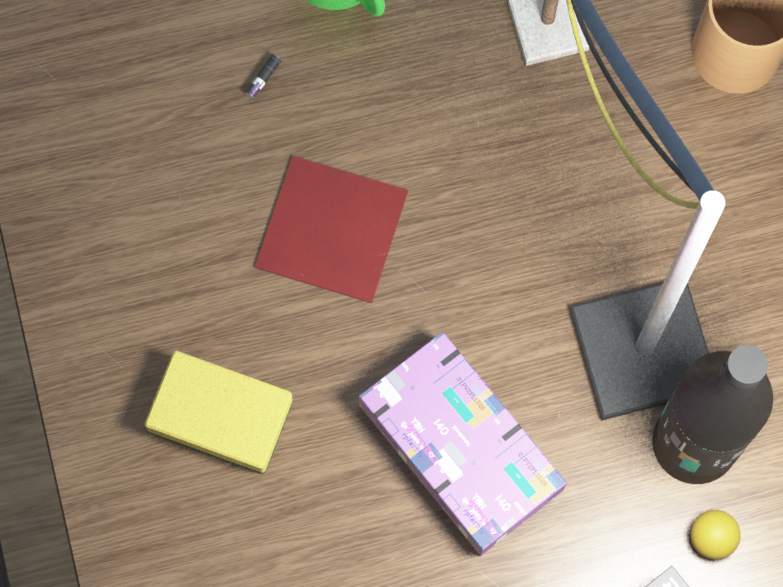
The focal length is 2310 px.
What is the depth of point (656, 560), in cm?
200.6
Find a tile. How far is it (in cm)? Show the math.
Position in the image: (331, 229)
Opposite edges: (274, 211), (389, 247)
Apparent size = √((389 − 274)² + (247 − 211)²) = 121 px
True size ≈ 10.9 cm
Depth = focal length × true size ÷ apparent size = 2310 × 10.9 ÷ 121 = 208.1 cm
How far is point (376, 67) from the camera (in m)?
2.121
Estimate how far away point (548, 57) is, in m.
2.114
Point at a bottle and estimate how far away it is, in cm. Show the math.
Position in the image: (714, 415)
Opposite edges: (677, 384), (752, 440)
Apparent size = √((752 − 677)² + (440 − 384)²) = 94 px
True size ≈ 7.4 cm
Depth = focal length × true size ÷ apparent size = 2310 × 7.4 ÷ 94 = 181.9 cm
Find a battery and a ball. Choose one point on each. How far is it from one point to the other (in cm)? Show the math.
Battery: at (263, 77), depth ≈ 210.7 cm
Ball: at (715, 534), depth ≈ 196.9 cm
Difference across the image ≈ 56.2 cm
Depth difference = 210.7 − 196.9 = 13.8 cm
Distance = √(difference across the image² + depth difference²) = √(56.2² + 13.8²) = 57.9 cm
